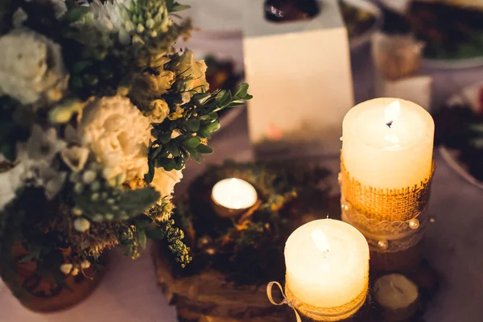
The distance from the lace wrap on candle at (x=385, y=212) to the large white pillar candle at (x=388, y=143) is 6 cm.
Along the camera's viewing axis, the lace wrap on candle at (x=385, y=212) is 68 cm out.
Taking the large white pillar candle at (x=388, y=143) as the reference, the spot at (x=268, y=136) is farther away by 21 cm.
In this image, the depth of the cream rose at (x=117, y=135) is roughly 57 cm.
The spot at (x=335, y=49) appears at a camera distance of 85 cm.
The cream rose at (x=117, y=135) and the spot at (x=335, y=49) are 35 cm apart.
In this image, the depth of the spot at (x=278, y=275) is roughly 71 cm.
